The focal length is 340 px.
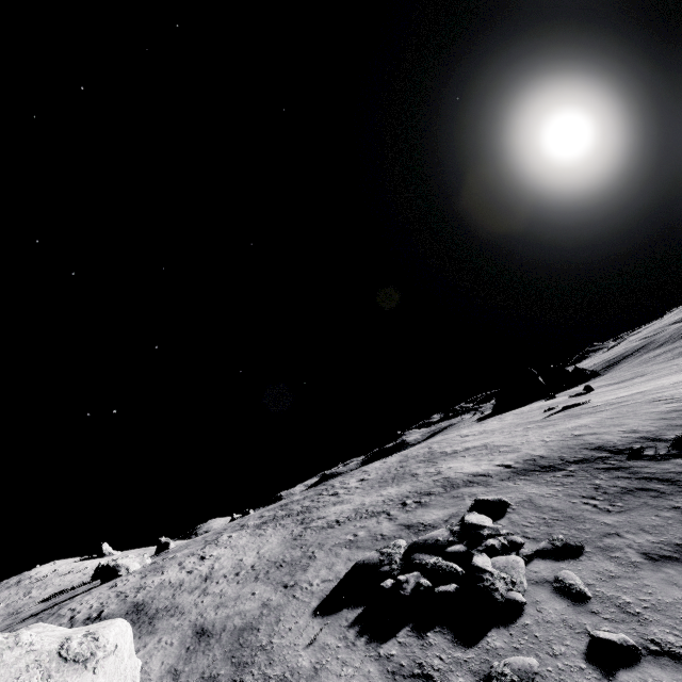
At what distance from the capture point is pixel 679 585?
23.6ft

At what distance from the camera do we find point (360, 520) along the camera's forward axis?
16.6 meters

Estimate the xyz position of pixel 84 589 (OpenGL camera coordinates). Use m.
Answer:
(-19.19, -18.63, -25.53)

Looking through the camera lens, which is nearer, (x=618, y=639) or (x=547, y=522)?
(x=618, y=639)

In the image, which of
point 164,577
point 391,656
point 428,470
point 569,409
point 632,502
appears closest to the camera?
point 391,656

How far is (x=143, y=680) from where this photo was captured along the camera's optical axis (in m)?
8.69

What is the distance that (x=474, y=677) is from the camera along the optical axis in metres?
6.32

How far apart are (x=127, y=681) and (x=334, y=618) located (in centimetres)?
482

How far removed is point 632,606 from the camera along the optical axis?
6.95 meters

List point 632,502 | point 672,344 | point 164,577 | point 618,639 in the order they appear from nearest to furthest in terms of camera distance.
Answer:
point 618,639 → point 632,502 → point 164,577 → point 672,344

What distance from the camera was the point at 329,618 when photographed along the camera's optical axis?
9023 mm

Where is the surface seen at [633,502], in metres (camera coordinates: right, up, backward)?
(9.22, -5.09, -10.75)

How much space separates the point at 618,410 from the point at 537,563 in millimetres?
17239

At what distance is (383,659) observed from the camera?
7273 millimetres

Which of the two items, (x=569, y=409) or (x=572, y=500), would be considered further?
(x=569, y=409)

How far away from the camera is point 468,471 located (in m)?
18.9

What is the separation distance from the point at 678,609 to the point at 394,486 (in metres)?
16.3

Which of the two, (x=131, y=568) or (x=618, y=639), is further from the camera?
(x=131, y=568)

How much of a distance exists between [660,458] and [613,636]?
10.2 meters

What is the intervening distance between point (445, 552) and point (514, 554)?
1.83 m

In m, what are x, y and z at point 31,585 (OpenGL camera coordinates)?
(-46.18, -36.49, -50.88)

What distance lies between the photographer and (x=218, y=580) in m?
14.8

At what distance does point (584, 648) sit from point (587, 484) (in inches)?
318
